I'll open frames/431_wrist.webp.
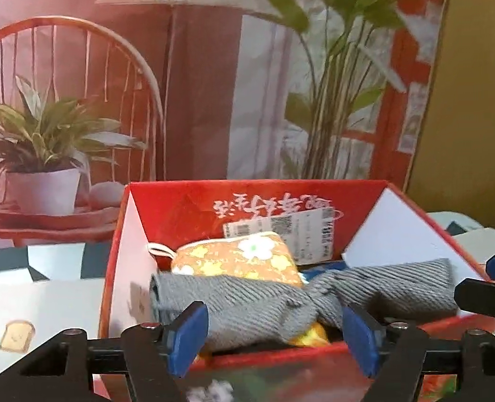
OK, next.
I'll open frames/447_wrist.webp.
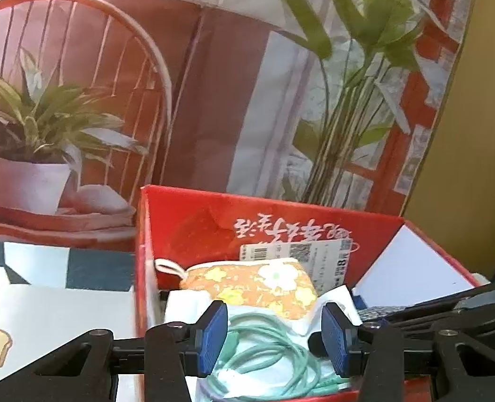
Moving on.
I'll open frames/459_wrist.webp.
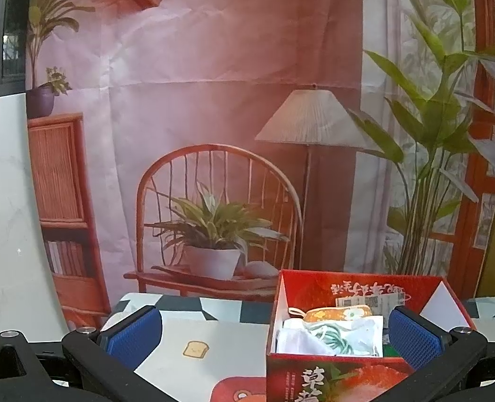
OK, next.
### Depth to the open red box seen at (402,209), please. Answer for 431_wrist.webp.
37 cm

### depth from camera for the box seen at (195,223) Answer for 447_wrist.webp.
34 cm

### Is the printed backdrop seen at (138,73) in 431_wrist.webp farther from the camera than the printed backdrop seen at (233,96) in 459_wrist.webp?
No

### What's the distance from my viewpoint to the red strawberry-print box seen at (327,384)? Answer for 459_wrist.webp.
41 cm

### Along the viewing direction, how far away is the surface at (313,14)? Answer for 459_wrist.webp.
66 cm

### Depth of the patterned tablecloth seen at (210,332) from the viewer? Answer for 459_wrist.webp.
67 cm

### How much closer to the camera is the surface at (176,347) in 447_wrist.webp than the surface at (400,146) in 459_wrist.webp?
64 cm

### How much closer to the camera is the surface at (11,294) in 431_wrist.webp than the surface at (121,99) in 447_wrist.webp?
12 cm

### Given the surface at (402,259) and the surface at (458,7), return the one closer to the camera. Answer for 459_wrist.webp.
The surface at (458,7)

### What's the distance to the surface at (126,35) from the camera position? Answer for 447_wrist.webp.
43 cm

